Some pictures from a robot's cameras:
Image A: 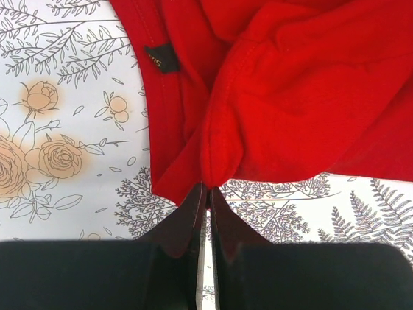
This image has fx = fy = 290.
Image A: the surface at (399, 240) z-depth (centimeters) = 23.4
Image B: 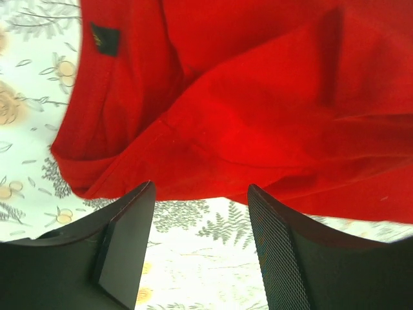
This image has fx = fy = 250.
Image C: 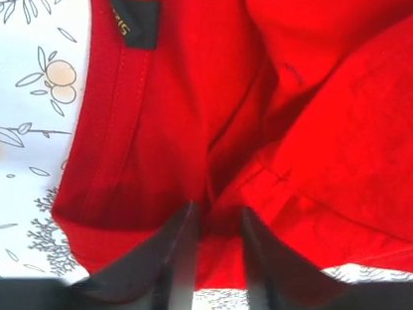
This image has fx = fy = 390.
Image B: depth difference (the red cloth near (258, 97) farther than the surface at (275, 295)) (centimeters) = 9.3
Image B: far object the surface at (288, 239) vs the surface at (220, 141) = surface at (220, 141)
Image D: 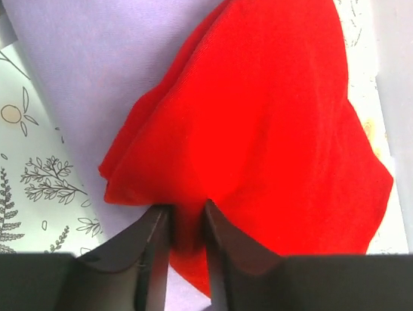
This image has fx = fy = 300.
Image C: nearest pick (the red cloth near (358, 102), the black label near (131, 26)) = black label
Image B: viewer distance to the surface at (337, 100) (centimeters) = 19.4
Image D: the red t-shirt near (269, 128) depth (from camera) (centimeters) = 18.1
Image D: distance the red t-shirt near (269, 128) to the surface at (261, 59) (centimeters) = 4.0
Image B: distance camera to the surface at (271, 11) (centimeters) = 17.2
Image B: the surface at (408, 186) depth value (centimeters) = 29.2
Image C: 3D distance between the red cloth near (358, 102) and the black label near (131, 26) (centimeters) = 9.0
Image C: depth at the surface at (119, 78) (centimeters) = 14.0
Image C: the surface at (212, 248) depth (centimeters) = 16.6
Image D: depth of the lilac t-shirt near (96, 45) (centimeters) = 13.6
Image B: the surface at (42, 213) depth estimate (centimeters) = 20.2
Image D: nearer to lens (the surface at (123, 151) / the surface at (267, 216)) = surface at (123, 151)
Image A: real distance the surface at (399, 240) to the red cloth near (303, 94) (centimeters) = 16.6
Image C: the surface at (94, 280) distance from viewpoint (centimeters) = 7.6
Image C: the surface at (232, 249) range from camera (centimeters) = 16.7
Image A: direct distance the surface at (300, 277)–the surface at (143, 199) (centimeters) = 17.8
